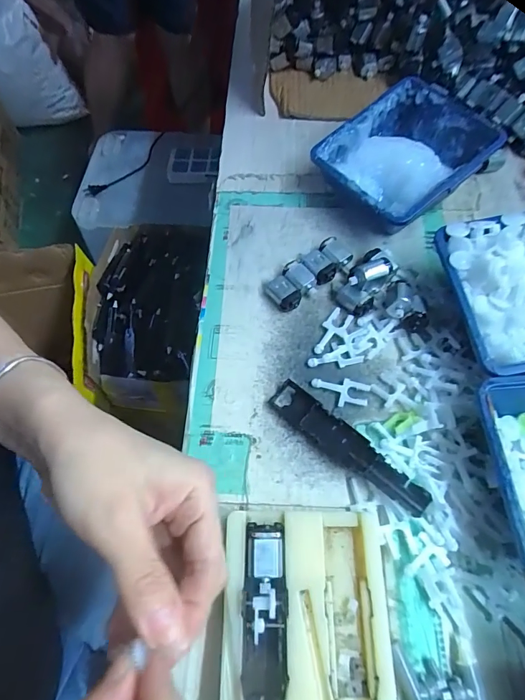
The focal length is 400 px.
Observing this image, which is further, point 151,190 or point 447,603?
point 151,190

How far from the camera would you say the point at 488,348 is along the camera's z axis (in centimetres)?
26.9

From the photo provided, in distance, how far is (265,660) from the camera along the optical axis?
0.21 meters

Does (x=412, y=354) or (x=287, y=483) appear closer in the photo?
(x=287, y=483)

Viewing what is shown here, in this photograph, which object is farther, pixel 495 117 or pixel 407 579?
pixel 495 117

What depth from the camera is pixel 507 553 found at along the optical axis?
0.24 metres

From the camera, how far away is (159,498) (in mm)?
178

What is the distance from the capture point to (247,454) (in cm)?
27.7

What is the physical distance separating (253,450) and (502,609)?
17.2 centimetres

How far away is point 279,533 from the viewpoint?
23.0 cm

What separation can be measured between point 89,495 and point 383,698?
0.18 m

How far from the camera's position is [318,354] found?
305 millimetres

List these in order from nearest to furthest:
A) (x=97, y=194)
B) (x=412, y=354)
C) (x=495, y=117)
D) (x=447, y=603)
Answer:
(x=447, y=603) → (x=412, y=354) → (x=495, y=117) → (x=97, y=194)

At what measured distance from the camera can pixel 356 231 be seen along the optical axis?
363mm

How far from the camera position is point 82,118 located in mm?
1482

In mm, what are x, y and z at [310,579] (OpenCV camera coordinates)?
(27, 129, 226)

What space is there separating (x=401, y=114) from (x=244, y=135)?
157mm

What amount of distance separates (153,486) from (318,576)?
4.57 inches

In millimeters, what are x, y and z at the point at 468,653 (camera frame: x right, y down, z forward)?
(114, 167, 221)

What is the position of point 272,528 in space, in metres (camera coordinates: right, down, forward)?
(0.006, 0.103, 0.232)

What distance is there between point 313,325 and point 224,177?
0.19 meters

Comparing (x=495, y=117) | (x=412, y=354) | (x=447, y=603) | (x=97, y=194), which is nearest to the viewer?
(x=447, y=603)

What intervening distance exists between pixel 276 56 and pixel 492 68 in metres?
0.23
